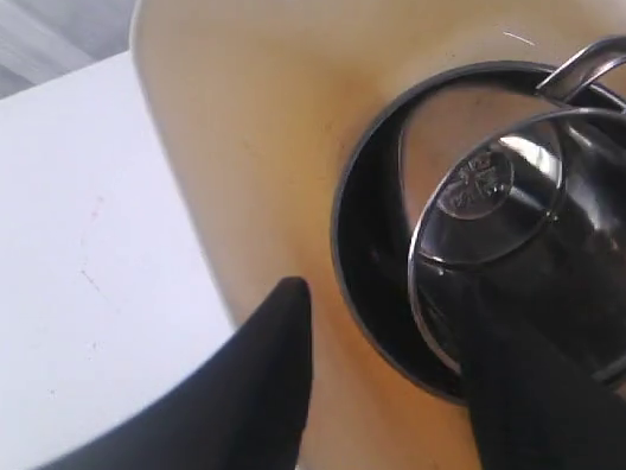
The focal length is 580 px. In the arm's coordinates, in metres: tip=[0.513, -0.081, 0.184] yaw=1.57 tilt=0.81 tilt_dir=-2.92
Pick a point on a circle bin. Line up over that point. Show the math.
Circle bin: pixel (264, 83)
Where the gripper would land: (465, 379)
Error right in the image ≈ -0.074 m
Error up in the image ≈ 0.120 m
Image right, in the arm's axes = (cos(yaw), sin(yaw)) = (cos(1.57), sin(1.57)) = (0.001, 1.000)
Image up, in the arm's axes = (-sin(yaw), cos(yaw)) = (-1.000, 0.001)
Move = error right × image right + error up × image up = -0.074 × (0.001, 1.000) + 0.120 × (-1.000, 0.001) = (-0.120, -0.074) m
New position = tip + move = (0.513, -0.081) + (-0.120, -0.074) = (0.393, -0.155) m
Length of the move = √((-0.120)² + (-0.074)²) = 0.141 m
Lined up before moving (within 0.02 m)? 0.141 ≥ 0.02, so no
